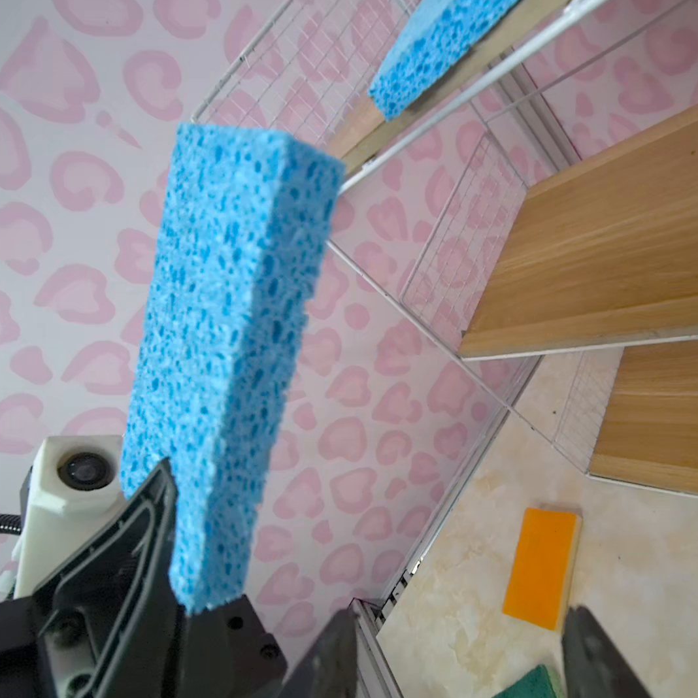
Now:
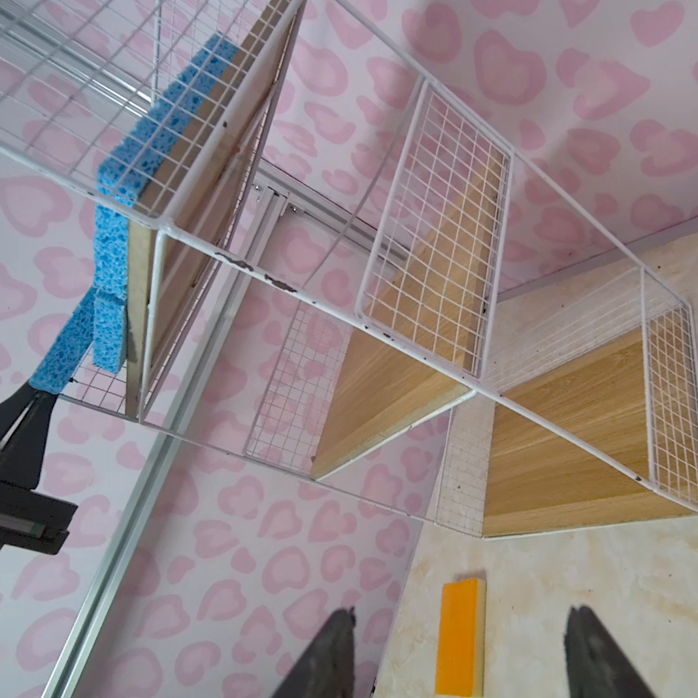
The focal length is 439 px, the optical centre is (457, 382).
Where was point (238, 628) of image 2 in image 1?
[285, 483]
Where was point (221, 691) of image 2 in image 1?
[256, 539]
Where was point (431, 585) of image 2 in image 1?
[501, 502]
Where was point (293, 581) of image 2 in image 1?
[348, 453]
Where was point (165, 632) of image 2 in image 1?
hidden
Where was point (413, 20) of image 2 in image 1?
out of view
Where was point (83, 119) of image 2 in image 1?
out of view
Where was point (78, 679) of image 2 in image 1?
hidden
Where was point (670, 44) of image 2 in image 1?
out of view
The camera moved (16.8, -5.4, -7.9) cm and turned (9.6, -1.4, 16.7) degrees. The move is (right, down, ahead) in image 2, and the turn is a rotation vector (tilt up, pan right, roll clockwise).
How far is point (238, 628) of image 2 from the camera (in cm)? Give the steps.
Match in image 1: (285, 483)
Lens distortion: small, but non-square pixels can throw off triangulation
Depth ≈ 66.6 cm
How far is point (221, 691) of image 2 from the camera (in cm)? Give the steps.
Match in image 1: (256, 539)
Lens distortion: small, but non-square pixels can throw off triangulation
Depth ≈ 65.1 cm
